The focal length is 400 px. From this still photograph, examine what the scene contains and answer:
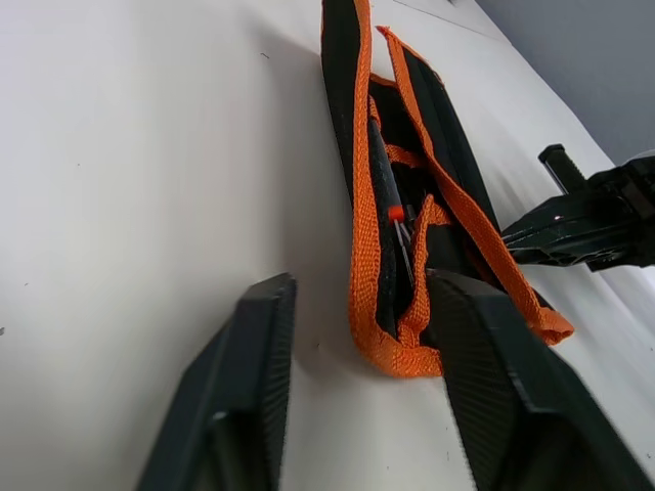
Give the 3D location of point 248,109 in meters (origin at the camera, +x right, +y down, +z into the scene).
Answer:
(-0.031, -0.051, 0.156)

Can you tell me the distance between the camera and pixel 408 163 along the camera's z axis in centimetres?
17.6

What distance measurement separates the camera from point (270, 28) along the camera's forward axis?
0.646ft

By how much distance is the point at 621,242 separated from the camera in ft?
0.647

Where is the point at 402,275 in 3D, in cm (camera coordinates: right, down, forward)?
(2.3, 1.0, 12.3)

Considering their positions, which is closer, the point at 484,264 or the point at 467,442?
the point at 467,442

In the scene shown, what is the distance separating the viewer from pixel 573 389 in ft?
0.199

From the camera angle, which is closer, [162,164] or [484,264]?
[162,164]

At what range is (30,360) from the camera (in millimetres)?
76

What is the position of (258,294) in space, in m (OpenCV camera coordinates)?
(-0.015, 0.011, 0.085)

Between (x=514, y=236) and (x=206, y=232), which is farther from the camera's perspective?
(x=514, y=236)

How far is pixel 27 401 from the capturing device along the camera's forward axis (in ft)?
0.235

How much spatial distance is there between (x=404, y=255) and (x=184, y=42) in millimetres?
117

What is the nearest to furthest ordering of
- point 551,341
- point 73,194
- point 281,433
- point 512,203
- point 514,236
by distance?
1. point 281,433
2. point 73,194
3. point 551,341
4. point 514,236
5. point 512,203

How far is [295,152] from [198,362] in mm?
109

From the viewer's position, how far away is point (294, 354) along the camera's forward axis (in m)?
0.109

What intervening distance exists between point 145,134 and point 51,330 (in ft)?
0.212

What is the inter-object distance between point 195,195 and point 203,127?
0.100ft

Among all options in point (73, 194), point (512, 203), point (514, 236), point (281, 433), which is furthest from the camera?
point (512, 203)

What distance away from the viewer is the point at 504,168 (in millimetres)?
284

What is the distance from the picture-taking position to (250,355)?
0.064m

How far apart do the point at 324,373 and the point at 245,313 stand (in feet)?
0.146

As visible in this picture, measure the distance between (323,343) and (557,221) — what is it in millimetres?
144
